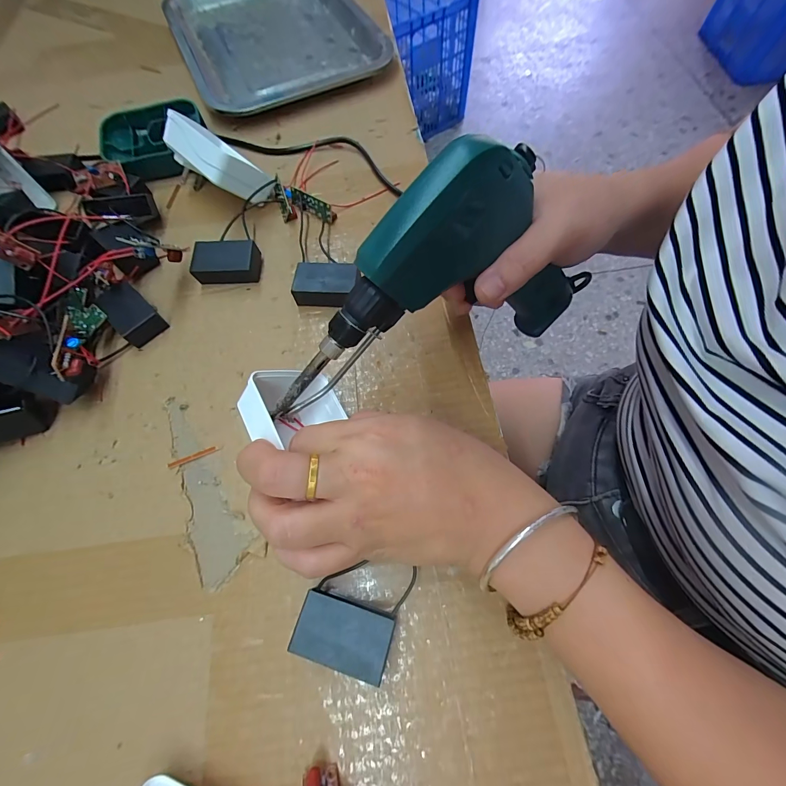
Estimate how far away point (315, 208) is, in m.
0.304
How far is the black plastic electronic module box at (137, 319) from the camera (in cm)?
27.3
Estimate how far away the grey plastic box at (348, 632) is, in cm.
18.3
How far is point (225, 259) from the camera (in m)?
0.276
